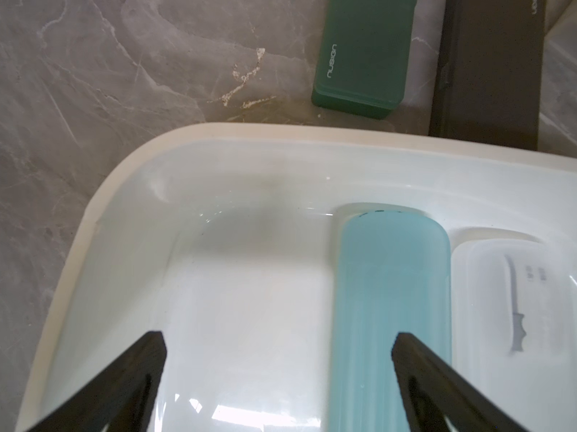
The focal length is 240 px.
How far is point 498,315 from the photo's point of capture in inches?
7.07

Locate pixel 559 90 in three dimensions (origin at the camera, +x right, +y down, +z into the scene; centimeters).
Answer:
(24.1, -10.5, 22.7)

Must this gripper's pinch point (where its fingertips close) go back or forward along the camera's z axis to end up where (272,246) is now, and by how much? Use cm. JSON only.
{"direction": "forward", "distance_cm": 9.1}

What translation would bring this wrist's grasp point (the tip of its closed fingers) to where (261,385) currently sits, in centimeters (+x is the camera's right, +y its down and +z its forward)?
(-1.4, 6.6, 7.9)

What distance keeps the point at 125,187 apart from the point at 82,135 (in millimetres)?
131

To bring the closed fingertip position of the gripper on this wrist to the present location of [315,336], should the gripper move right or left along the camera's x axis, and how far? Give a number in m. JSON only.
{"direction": "right", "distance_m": 0.025}

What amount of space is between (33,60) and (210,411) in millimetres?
301

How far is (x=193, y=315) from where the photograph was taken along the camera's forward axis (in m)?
0.18

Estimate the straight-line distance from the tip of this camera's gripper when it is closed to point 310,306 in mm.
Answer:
92

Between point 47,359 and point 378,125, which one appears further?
point 378,125

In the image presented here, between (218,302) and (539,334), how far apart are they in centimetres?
22.6

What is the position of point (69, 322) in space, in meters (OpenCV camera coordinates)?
(-0.095, 0.043, 0.101)

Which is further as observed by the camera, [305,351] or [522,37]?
[522,37]

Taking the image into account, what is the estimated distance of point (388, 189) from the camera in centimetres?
15.5

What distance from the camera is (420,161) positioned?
0.410 feet

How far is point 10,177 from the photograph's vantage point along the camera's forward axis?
0.583 feet

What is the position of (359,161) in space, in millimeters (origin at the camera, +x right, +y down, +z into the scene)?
(36, -27, 128)

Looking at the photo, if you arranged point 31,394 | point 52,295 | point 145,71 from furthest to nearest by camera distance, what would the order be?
point 145,71 > point 52,295 > point 31,394

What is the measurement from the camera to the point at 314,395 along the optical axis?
0.18 m

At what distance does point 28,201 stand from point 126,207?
0.14 m

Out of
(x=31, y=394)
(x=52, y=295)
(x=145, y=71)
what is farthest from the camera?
(x=145, y=71)

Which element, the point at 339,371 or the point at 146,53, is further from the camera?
the point at 146,53

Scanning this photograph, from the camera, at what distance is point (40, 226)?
6.91 inches

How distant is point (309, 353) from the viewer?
181 millimetres

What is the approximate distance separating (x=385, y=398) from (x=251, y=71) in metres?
0.25

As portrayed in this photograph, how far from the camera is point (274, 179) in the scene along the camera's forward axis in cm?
14.7

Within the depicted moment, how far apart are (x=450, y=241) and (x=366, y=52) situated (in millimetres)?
152
